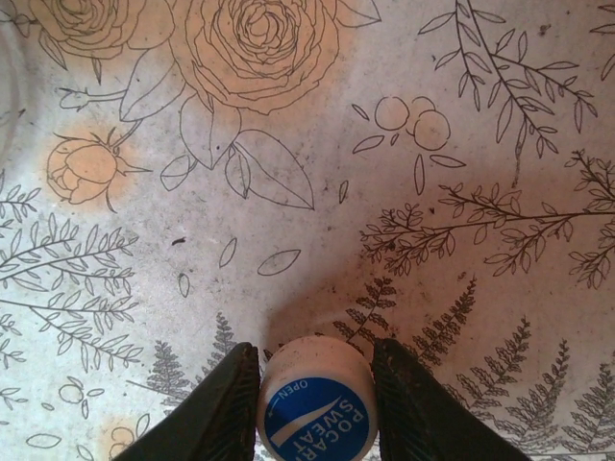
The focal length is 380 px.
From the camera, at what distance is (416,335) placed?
3.92 inches

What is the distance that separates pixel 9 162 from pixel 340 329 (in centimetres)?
9.7

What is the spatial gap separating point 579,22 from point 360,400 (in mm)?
98

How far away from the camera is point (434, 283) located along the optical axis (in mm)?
97

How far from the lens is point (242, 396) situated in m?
0.077

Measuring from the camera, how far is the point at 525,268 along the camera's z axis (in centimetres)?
9.5

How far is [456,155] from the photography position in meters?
0.091

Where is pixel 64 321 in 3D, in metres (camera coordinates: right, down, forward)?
(-0.068, 0.024, 0.103)

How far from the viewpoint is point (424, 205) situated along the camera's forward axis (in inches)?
3.67

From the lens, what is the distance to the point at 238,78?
89 millimetres

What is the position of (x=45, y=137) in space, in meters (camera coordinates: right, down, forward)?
(-0.067, -0.024, 0.094)

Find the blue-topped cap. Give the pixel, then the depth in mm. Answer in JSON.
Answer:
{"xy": [315, 410], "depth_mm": 82}

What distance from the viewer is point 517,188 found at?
3.60 inches

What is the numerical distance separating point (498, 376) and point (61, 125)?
5.18 inches

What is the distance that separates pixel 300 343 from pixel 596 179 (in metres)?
0.083
